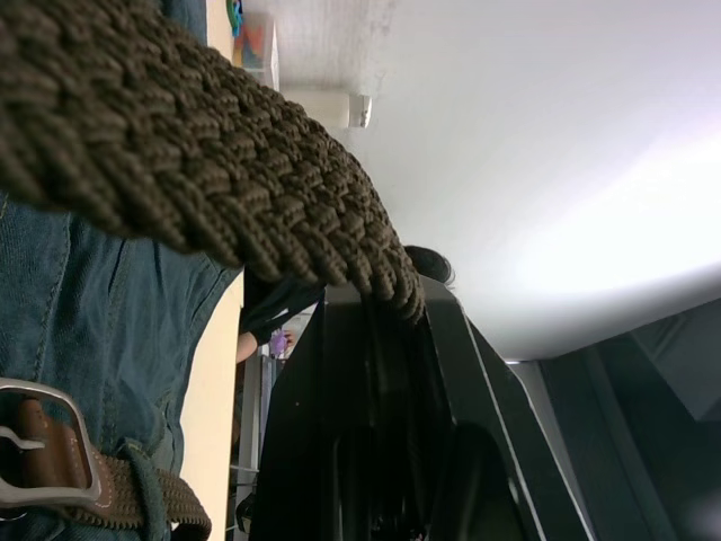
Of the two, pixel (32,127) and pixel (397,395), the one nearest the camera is pixel (32,127).
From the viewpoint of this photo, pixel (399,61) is 73.7 cm away.
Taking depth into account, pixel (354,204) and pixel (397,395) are 2.9 cm apart.
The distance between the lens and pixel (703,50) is 78.8 cm.
